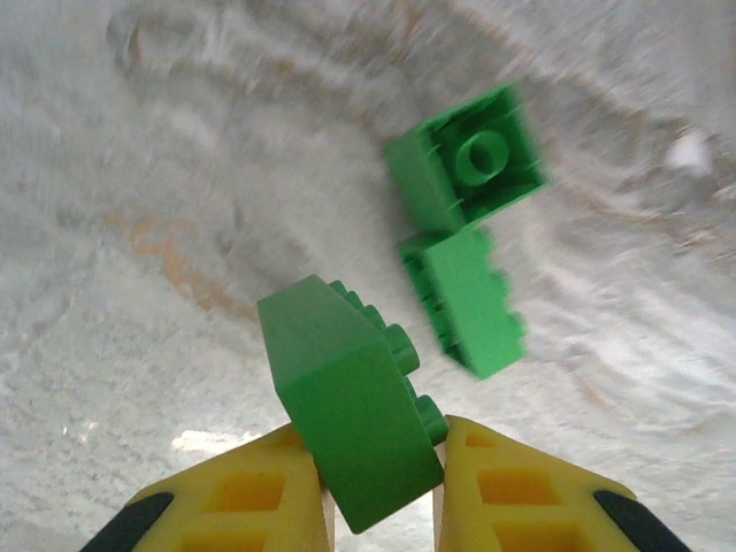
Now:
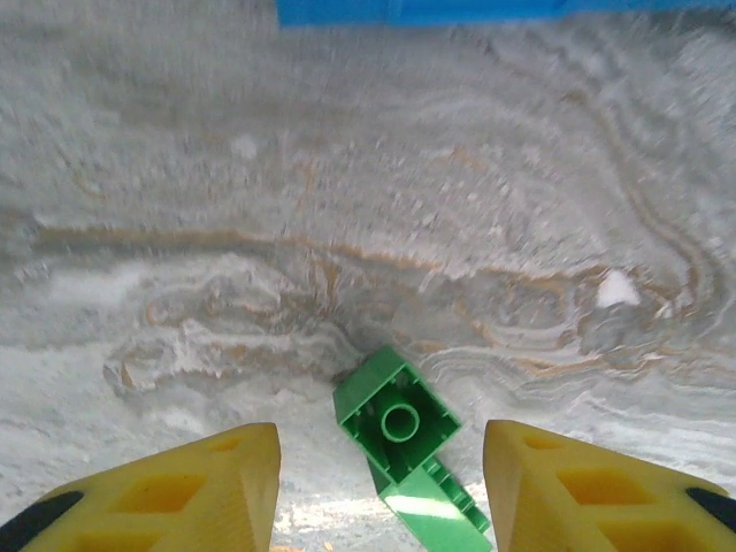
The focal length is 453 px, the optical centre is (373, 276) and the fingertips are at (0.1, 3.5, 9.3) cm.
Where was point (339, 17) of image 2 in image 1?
out of view
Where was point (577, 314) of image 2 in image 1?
[649, 162]
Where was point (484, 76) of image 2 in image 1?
out of view
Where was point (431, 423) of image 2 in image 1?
[514, 168]
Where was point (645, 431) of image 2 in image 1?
[675, 311]
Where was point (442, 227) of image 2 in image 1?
[544, 10]
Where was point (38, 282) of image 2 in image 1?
out of view
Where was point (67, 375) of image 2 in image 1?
[57, 13]
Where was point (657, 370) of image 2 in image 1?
[704, 251]
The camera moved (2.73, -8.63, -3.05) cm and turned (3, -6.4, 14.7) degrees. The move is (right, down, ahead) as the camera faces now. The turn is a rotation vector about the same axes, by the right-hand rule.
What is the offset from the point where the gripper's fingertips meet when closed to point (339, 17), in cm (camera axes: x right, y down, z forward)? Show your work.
Same point in image 1: out of view, so can't triangulate
Depth ~ 15.9 cm
Right of the camera = (x - centre x) * depth / focal length = (339 - 373) * 15.9 / 453 = -1.2 cm
Down from the camera = (y - centre y) * depth / focal length = (17 - 276) * 15.9 / 453 = -9.1 cm
From the fingertips = (right, down, depth) - fingertips = (-1.2, -9.1, 15.9) - (0.1, 3.5, 9.3) = (-1.3, -12.6, 6.6) cm
Between the fingers? no
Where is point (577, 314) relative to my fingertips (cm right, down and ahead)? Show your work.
Same point in image 1: (649, 162)
Lens distortion: small
Corrected for the turn = (649, 162) rotated by (-3, 6.4, -14.7) degrees = (679, 103)
Disparity in y = 103 - 314 = -211 px
Pixels from centre = 103 - 276 = -173 px
Depth = (focal length * move down - pixels from centre * move ahead) / disparity = (453 * (-8.63) - (-173) * (-3.05)) / (-211) = (-3909.39 - 527.65) / (-211) = -4437.04 / (-211) = 21.0 cm
Right of the camera = (x - centre x) * depth / focal length = (577 - 373) * 21.0 / 453 = 9.5 cm
Down from the camera = (y - centre y) * depth / focal length = (314 - 276) * 21.0 / 453 = 1.8 cm
From the fingertips = (right, down, depth) - fingertips = (9.5, 1.8, 21.0) - (0.1, 3.5, 9.3) = (9.4, -1.7, 11.7) cm
Between the fingers? no
